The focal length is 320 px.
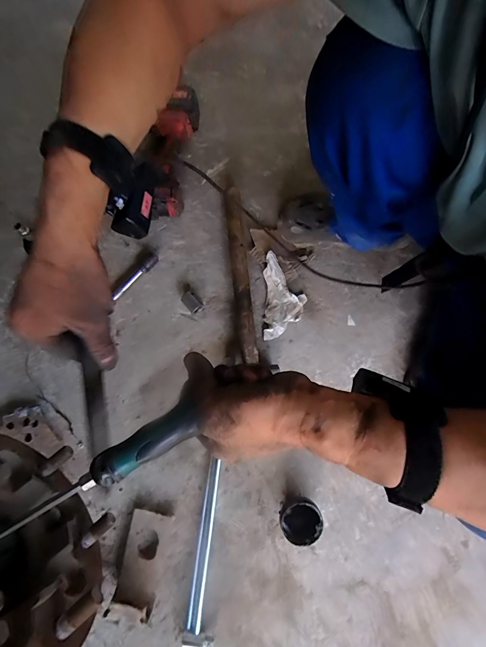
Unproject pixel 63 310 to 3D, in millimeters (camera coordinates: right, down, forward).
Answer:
(-140, -10, 249)

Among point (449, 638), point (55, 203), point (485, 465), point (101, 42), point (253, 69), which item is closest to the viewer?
point (485, 465)

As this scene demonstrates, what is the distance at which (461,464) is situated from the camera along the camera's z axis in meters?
0.200

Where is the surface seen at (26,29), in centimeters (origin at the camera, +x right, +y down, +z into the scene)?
(-54.9, -74.4, 80.6)

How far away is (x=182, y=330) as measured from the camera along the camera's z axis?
2.086 ft

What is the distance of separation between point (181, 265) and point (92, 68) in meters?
0.408

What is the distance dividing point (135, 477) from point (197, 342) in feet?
0.885

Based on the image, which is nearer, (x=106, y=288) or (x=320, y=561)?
(x=106, y=288)

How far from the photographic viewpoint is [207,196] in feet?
2.216

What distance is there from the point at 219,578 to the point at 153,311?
49.0 centimetres

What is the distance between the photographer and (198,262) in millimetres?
661

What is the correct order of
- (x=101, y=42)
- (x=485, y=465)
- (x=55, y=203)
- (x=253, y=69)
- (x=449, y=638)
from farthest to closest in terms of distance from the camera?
(x=253, y=69), (x=449, y=638), (x=101, y=42), (x=55, y=203), (x=485, y=465)

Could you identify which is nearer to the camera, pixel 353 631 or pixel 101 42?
pixel 101 42

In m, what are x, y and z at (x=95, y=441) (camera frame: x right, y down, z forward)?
(-0.140, 0.113, 0.303)

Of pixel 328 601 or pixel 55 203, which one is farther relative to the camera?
pixel 328 601

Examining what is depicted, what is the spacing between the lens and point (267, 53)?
71.9 cm

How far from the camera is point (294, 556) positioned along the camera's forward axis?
560mm

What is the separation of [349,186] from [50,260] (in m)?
0.276

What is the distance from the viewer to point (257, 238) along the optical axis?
0.646 meters

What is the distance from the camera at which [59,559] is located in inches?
10.87

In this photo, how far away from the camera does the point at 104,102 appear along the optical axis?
25.8cm

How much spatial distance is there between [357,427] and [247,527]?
1.522 ft

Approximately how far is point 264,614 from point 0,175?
1.035m
